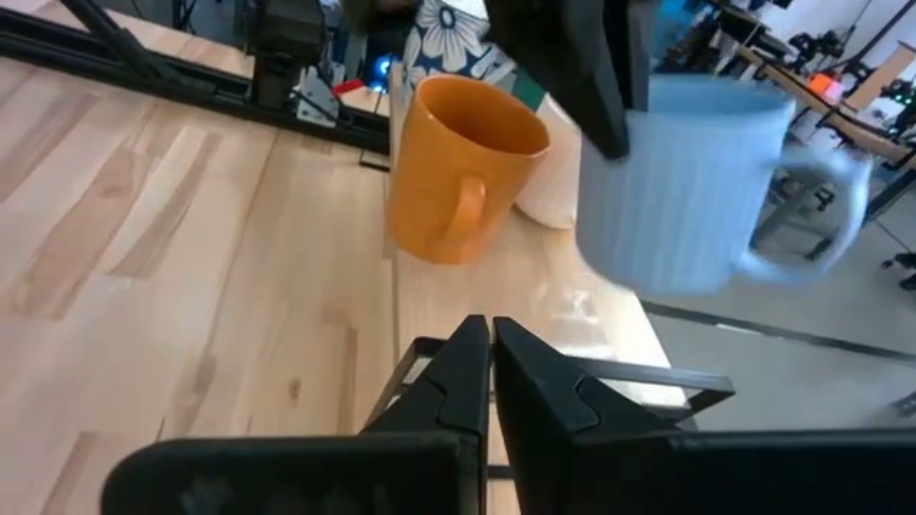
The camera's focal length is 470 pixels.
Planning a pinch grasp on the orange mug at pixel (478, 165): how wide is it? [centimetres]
~7.6 cm.

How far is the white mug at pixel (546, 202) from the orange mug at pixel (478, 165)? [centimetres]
~13.0 cm.

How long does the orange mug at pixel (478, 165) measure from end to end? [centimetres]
~12.1 cm.

